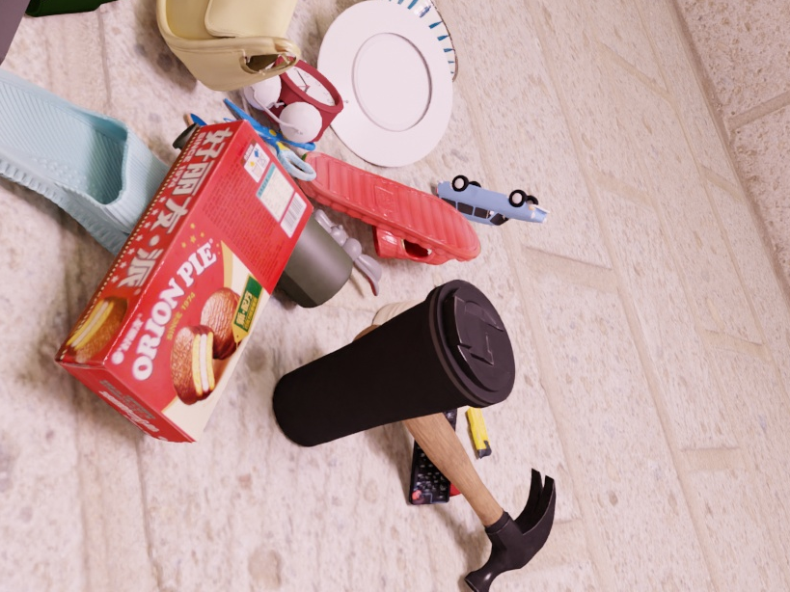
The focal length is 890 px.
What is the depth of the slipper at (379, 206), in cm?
101.4
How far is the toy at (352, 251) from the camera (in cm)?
96.6
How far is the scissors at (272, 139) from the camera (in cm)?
92.9
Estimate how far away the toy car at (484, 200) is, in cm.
116.4
